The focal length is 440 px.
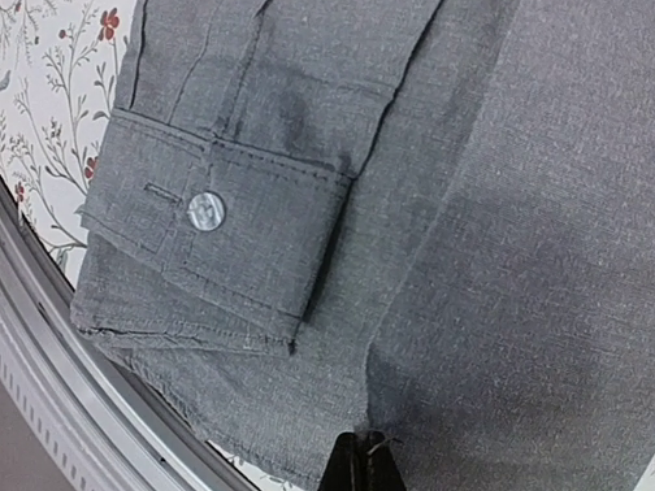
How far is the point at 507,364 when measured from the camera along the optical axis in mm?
114

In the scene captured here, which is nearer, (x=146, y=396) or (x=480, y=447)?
(x=480, y=447)

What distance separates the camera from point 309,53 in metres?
0.14

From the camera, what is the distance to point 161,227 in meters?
0.17

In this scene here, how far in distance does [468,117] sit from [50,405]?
0.30 metres

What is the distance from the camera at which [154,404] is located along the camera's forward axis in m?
0.20

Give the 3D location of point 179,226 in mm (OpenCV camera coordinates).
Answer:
(-56, -7, 161)

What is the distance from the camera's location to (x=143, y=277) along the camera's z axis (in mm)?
176

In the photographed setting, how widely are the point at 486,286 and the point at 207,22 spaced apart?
0.474 feet

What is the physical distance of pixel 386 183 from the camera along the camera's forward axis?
137mm

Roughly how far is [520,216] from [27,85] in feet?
0.96

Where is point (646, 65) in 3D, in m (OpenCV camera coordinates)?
(0.088, -0.049, 0.092)

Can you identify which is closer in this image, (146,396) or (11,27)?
(146,396)

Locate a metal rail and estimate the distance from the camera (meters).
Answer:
(81,431), 0.234 meters

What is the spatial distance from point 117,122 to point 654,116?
20.4 cm

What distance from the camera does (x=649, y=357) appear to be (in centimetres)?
9.9

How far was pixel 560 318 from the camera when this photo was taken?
10.8cm

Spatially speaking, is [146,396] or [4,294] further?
[4,294]
